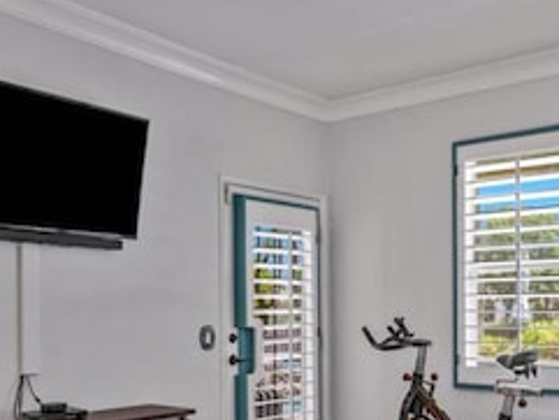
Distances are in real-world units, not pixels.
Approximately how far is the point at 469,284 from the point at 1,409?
2852mm

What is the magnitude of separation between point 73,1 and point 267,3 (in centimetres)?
101

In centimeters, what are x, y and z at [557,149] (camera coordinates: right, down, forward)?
(175, -39, 431)

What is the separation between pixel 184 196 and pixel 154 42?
90 centimetres

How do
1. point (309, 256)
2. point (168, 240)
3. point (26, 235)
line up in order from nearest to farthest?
point (26, 235) → point (168, 240) → point (309, 256)

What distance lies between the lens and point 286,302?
514 cm

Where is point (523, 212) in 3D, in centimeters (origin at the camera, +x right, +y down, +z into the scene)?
(157, 1, 441)

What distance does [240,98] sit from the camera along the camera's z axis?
5.14m

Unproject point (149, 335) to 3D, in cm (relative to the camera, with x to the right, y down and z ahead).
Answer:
(-76, 77, 438)

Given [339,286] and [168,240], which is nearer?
[168,240]

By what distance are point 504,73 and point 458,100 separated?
407 mm

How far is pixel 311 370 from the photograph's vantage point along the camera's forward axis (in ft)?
17.3

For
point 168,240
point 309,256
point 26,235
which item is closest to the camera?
point 26,235

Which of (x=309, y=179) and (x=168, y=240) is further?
(x=309, y=179)

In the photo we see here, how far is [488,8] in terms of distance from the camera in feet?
12.5

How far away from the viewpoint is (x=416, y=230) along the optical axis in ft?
16.5

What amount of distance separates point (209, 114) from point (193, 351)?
61.1 inches

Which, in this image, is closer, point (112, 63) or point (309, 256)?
point (112, 63)

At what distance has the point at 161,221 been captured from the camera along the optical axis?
14.9ft

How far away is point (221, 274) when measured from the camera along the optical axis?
15.8ft

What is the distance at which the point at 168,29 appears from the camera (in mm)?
4410

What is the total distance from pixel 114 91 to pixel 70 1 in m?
0.52

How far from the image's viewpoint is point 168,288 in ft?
14.8
